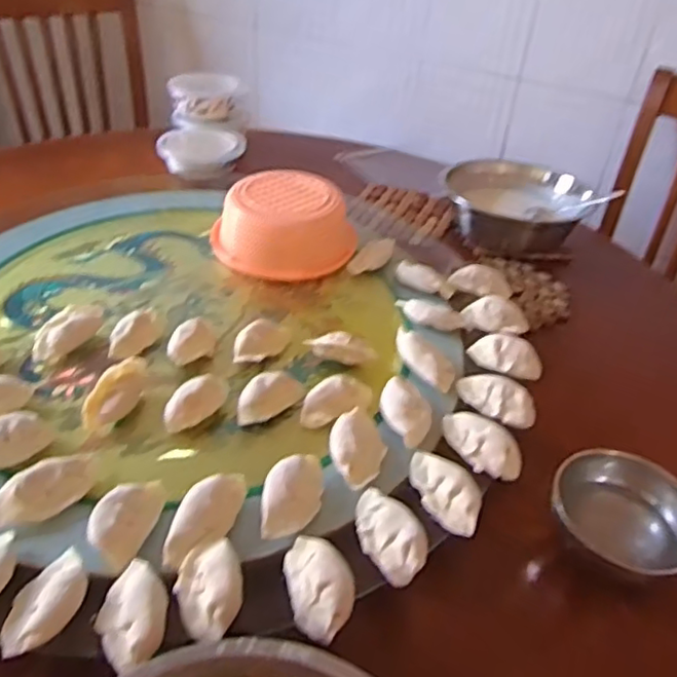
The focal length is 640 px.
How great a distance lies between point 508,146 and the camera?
130.3 cm

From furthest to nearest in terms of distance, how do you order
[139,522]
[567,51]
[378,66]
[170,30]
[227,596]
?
[170,30] → [378,66] → [567,51] → [139,522] → [227,596]

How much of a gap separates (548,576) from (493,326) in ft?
0.813

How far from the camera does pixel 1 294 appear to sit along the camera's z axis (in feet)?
2.168

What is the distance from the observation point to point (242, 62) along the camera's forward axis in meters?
1.458

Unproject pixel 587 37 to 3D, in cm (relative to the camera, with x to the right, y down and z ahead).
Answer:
(44.3, -53.7, 114.8)

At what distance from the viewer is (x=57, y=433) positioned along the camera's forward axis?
1.694 feet

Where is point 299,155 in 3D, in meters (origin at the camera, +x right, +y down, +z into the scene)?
(-0.064, -0.300, 1.048)

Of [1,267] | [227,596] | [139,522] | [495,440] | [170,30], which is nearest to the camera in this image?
[227,596]

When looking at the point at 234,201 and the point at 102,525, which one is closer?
the point at 102,525

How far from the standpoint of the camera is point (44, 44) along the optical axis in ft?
4.534

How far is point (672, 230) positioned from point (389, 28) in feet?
2.195

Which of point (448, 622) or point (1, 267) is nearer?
point (448, 622)

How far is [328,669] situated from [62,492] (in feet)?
0.760

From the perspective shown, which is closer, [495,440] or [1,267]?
[495,440]

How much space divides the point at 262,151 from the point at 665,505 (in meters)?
0.756

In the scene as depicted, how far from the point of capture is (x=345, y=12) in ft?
4.266

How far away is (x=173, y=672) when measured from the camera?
0.374 m

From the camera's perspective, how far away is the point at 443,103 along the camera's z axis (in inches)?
51.45

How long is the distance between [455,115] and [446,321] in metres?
0.790

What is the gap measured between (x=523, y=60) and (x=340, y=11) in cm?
38.5

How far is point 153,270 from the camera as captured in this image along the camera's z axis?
2.367 feet

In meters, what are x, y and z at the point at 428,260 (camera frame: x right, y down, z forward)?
(0.124, -0.108, 0.887)
